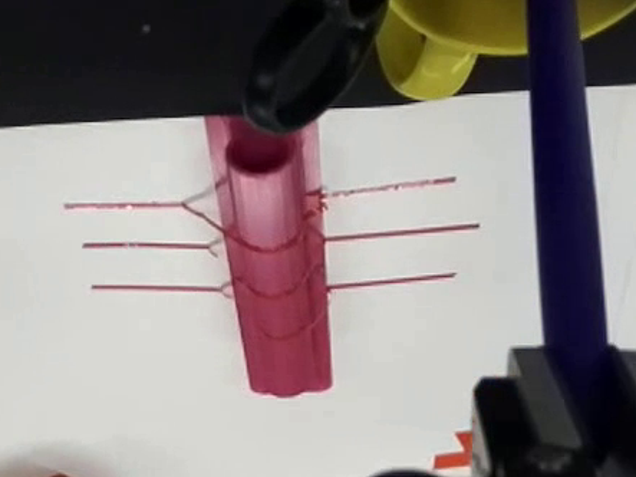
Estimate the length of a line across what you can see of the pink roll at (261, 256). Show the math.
Real size ≈ 4.4 cm
Edge pixels: (225, 261), (325, 248)
Size in pixels = √((325 − 225)² + (261 − 248)²) = 101 px
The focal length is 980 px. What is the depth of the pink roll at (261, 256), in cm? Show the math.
Depth = focal length × real size ÷ size in pixels = 980 × 4.4 ÷ 101 = 42.7 cm
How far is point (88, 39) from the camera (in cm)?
34.9
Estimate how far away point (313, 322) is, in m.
0.463
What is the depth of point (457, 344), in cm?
50.8
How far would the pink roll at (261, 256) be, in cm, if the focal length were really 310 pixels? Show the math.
Depth = focal length × real size ÷ size in pixels = 310 × 4.4 ÷ 101 = 13.5 cm
